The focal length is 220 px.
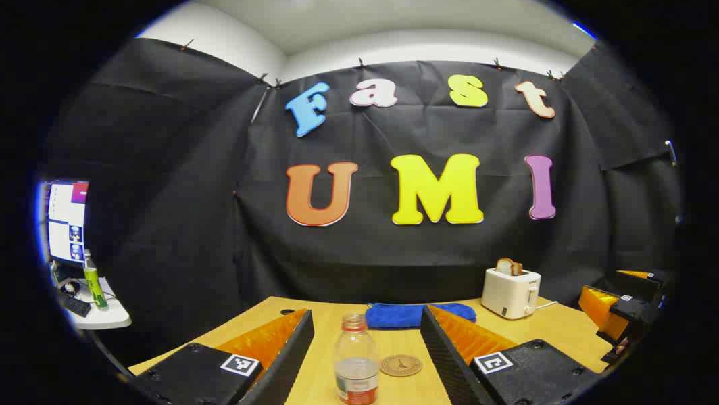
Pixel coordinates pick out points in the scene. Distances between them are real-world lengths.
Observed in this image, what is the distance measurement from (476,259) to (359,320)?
2.112 ft

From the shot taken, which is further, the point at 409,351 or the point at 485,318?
the point at 485,318

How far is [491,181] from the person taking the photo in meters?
0.716

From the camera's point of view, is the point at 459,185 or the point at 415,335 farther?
the point at 459,185

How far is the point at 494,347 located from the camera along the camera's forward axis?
0.225ft

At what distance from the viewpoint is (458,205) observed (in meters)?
0.729

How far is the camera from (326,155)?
0.879 metres

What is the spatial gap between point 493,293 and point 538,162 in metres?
0.640

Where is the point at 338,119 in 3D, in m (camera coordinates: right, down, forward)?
(-0.097, -0.434, 0.913)

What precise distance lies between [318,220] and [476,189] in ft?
2.035

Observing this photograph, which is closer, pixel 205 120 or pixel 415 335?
pixel 415 335

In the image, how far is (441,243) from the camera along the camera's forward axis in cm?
71.4

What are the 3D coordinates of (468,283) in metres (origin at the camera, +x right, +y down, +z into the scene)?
(0.413, 0.343, 0.680)

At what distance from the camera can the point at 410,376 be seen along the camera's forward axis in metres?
0.272

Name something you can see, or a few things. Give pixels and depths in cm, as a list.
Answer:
- bottle [356, 372]: 16.5 cm

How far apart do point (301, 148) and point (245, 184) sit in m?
0.307

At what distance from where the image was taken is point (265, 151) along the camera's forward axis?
912 millimetres

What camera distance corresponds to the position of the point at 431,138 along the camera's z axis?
2.638 ft
